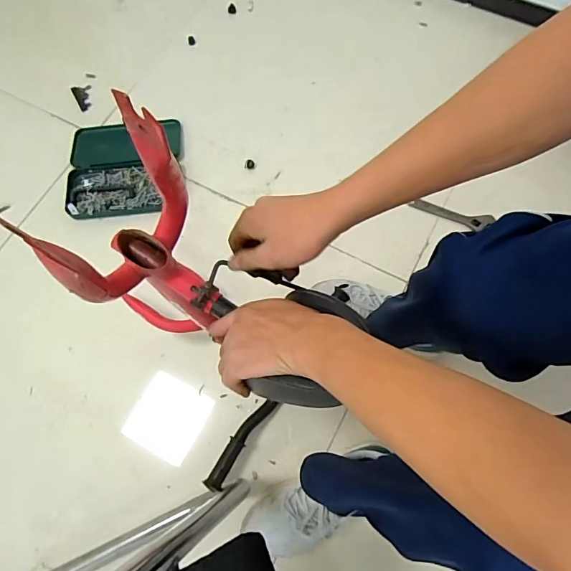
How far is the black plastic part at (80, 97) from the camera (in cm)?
104.5
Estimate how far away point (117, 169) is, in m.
0.950
